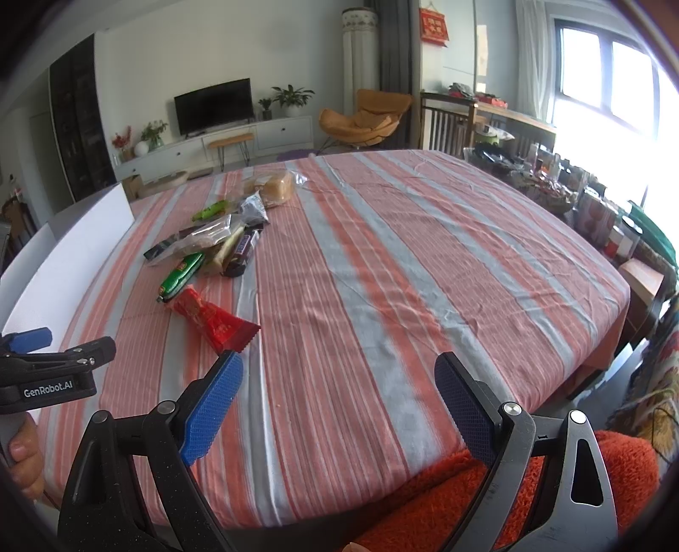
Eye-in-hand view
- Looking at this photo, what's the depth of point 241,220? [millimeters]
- Its depth is about 333 millimeters.
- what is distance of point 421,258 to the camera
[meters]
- It's 0.313 meters away.
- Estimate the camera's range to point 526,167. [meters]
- I'd say 0.747 meters.
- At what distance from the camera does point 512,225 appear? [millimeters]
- Estimated at 379 millimeters.
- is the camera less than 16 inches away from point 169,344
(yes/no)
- Yes.
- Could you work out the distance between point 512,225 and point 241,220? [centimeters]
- Around 44.1 centimeters, point to point.
